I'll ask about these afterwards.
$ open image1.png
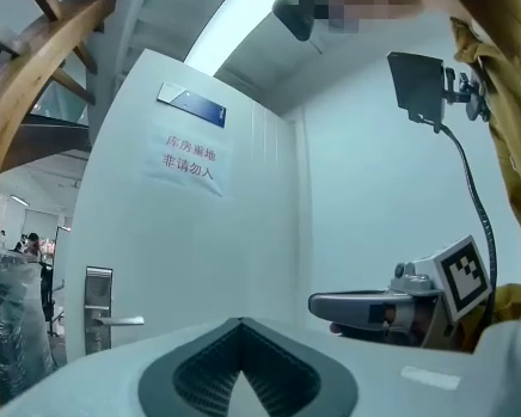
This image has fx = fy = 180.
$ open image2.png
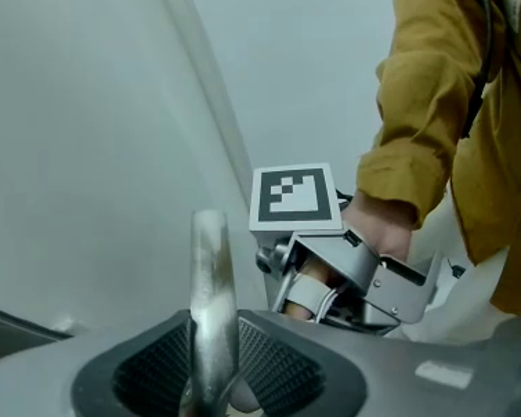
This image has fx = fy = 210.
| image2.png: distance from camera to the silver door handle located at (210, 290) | 108 millimeters. |
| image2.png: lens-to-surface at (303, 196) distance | 151 millimeters. |
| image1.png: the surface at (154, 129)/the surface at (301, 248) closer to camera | The surface at (154, 129). |
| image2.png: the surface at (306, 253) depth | 141 millimeters. |
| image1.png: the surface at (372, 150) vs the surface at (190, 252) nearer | The surface at (190, 252). |
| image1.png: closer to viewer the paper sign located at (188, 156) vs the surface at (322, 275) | The paper sign located at (188, 156). |
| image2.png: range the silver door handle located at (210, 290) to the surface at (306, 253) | 68 millimeters. |
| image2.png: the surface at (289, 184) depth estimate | 160 millimeters. |
